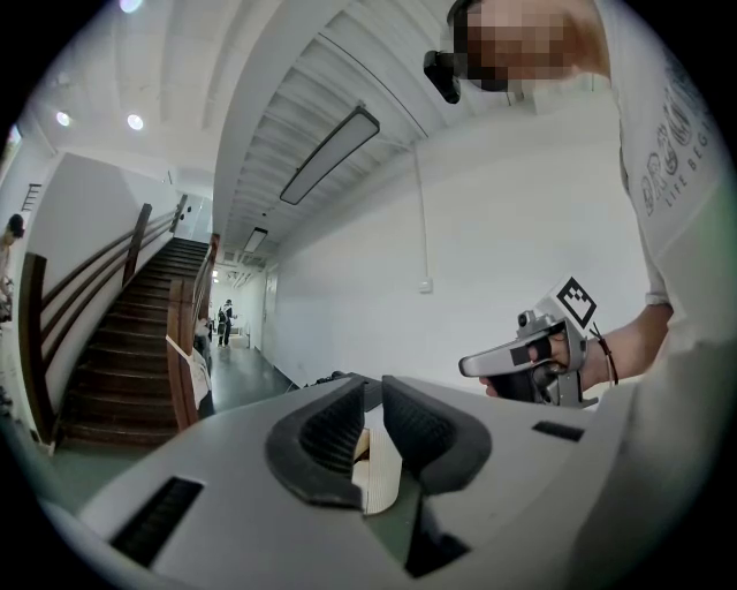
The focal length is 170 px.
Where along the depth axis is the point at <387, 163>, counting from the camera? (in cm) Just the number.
142

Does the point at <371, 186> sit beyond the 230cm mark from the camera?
No

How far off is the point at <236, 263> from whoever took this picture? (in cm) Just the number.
388

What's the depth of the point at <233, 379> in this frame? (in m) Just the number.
2.15

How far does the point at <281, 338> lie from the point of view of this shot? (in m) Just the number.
2.71

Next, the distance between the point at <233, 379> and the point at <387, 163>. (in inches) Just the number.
140

